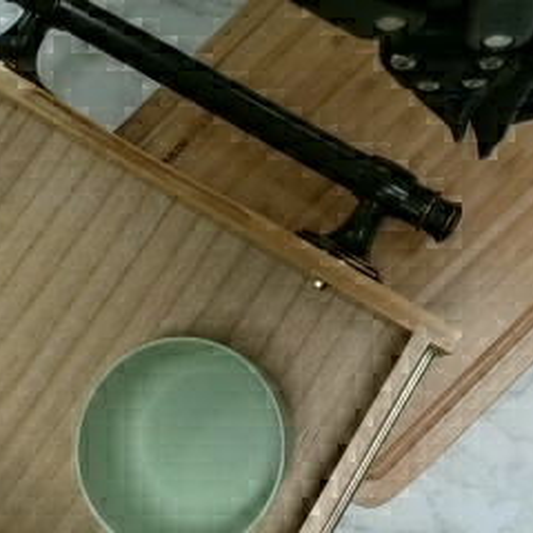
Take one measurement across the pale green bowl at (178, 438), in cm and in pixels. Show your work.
Actual span ≈ 11.7 cm
Opposite edges: (76, 435), (289, 435)
Span in the image = 289 - 76 = 213 px
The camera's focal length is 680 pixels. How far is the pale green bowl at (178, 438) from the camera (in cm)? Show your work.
Depth = focal length · actual span / span in the image = 680 · 11.7 / 213 = 37.4 cm
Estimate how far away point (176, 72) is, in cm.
38.5
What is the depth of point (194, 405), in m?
0.404
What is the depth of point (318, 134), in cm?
37.1
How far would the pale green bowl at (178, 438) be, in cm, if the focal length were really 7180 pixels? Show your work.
Depth = focal length · actual span / span in the image = 7180 · 11.7 / 213 = 394.4 cm
